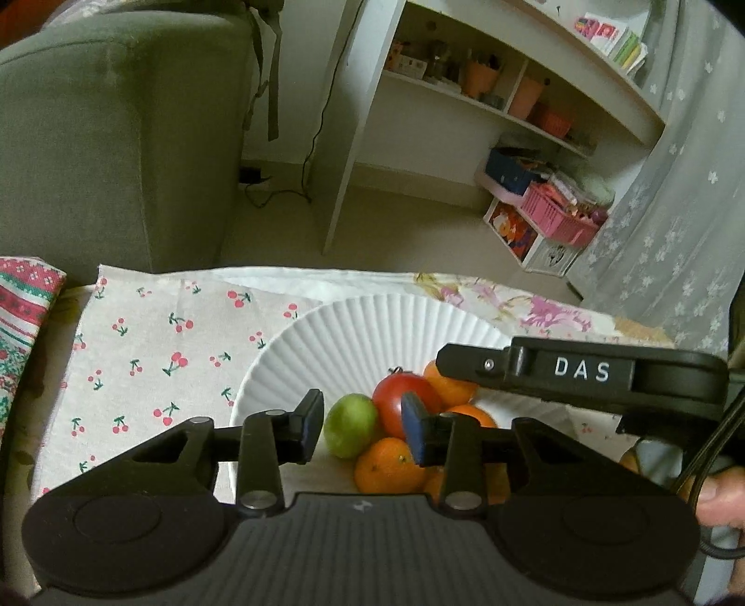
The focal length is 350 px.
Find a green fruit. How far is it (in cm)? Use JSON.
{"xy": [350, 431], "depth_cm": 16.5}
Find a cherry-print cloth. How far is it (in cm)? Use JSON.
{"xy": [153, 345], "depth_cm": 19.8}
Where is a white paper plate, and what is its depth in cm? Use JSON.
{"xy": [297, 345], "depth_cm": 19.0}
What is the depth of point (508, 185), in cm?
109.4
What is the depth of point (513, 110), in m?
0.86
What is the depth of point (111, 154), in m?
0.15
